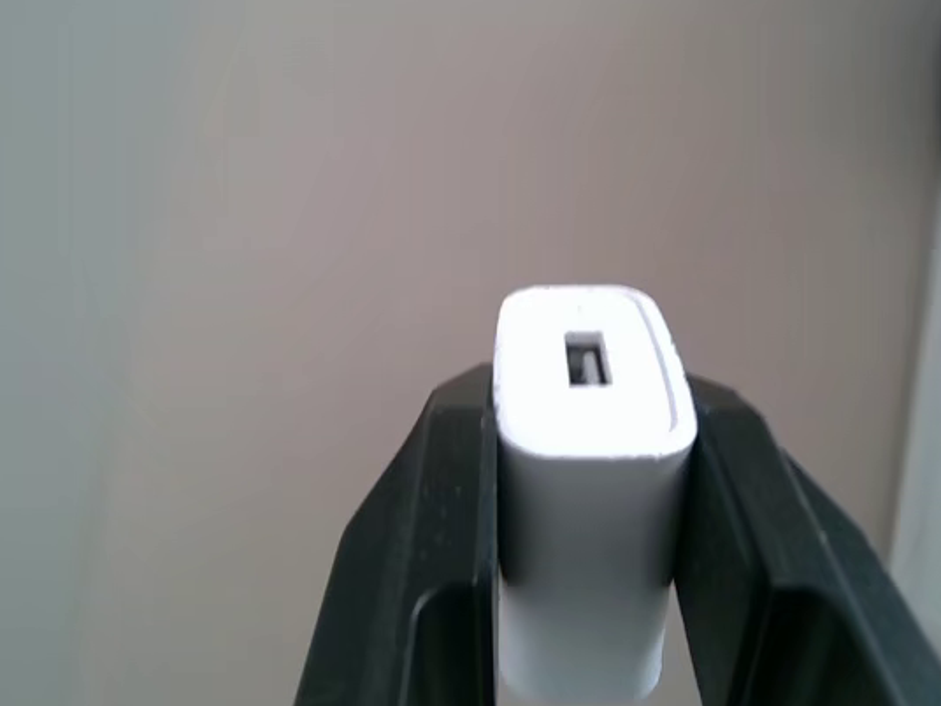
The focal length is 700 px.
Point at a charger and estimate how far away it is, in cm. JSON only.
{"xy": [590, 494], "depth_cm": 7.5}
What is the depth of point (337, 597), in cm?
6.2
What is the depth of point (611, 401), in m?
0.079
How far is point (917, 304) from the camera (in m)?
0.226
